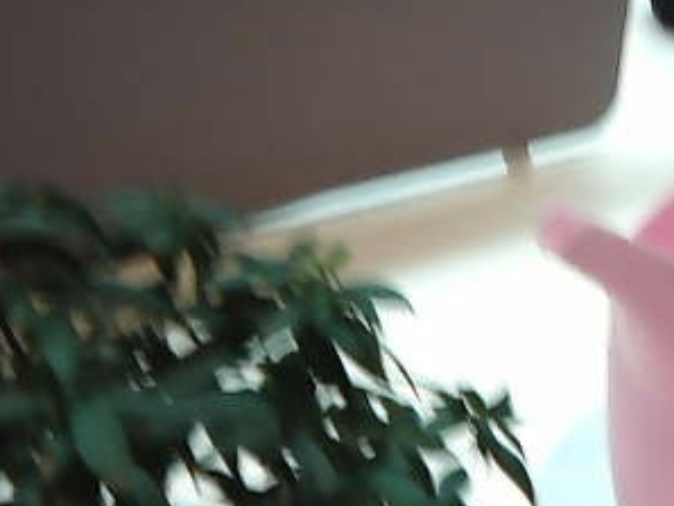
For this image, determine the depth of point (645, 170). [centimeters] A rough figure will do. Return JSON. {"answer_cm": 94}
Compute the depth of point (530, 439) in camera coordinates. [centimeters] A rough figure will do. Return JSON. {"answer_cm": 65}
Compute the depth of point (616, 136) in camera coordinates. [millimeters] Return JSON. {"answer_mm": 991}
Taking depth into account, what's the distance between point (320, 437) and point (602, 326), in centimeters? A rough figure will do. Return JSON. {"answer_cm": 52}
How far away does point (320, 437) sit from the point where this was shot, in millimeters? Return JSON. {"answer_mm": 265}
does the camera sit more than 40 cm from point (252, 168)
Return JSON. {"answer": true}
